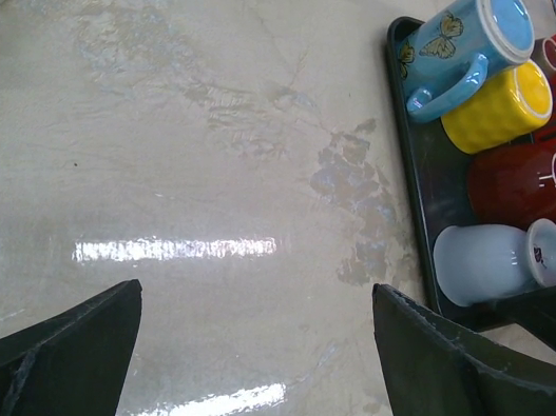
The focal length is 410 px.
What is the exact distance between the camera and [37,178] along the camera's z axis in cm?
25.8

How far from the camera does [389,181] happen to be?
418mm

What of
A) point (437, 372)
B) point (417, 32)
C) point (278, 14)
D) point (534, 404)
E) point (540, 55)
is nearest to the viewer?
point (534, 404)

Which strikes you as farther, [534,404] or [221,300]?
[221,300]

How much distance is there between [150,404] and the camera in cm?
26.1

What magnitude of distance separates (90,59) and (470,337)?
11.78 inches

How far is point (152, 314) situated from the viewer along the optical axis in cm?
27.4

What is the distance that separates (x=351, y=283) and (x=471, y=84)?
0.677 feet

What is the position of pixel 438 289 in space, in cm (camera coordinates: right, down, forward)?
(16.3, 8.3, 41.4)

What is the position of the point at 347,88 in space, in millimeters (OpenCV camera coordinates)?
(70, -119, 417)

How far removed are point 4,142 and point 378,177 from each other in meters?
0.311

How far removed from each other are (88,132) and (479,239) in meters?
0.356

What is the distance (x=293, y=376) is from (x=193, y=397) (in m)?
0.081

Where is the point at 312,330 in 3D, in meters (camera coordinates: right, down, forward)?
(0.029, 0.100, 0.334)

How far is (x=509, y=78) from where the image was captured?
417 mm

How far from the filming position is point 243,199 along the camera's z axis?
1.080 ft

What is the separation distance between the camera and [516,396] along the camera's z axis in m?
0.060

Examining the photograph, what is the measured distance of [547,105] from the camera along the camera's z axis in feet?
1.436

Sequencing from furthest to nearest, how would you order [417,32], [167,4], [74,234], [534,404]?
1. [417,32]
2. [167,4]
3. [74,234]
4. [534,404]

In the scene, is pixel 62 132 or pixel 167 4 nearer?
pixel 62 132

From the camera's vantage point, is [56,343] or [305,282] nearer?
[56,343]

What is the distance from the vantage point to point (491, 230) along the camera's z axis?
1.308ft

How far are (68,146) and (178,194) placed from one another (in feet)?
0.260
